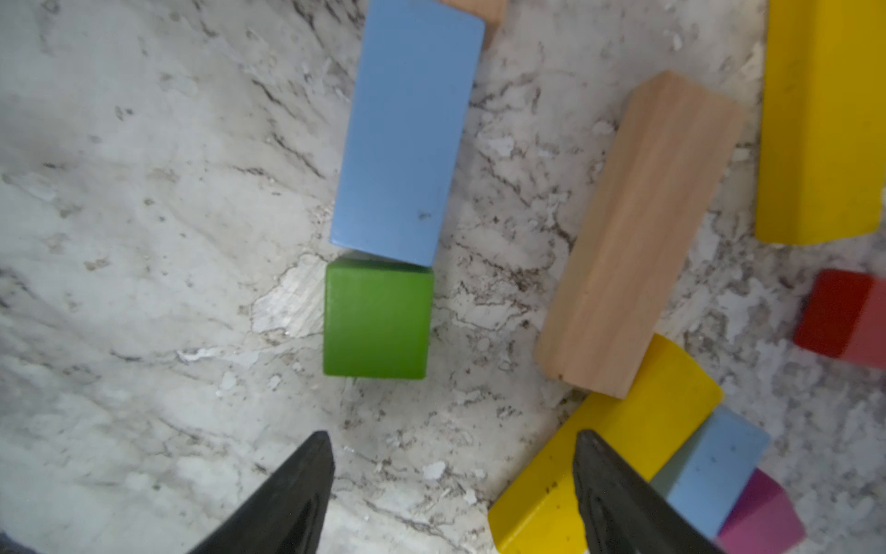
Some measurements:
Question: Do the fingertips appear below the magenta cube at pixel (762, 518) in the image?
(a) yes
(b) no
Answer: b

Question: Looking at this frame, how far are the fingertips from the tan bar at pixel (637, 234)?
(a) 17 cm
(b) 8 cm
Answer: b

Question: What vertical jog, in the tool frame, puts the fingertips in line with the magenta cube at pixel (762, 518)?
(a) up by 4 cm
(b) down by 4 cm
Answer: b

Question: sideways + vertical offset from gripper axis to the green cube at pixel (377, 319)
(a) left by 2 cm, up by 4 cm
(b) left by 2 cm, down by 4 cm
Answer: a

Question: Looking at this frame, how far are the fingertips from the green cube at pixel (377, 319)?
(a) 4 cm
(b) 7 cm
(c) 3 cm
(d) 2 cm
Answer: a

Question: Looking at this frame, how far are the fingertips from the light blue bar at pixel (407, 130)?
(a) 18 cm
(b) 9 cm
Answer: b

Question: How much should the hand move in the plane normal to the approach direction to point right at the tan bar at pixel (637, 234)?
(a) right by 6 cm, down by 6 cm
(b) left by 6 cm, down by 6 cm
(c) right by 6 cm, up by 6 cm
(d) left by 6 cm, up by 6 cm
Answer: c

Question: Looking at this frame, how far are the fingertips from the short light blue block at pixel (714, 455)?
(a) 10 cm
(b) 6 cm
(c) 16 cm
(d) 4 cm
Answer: a

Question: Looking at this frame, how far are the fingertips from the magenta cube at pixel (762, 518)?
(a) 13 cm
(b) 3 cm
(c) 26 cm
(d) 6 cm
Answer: a

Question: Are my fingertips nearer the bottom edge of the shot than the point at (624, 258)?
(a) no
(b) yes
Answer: b

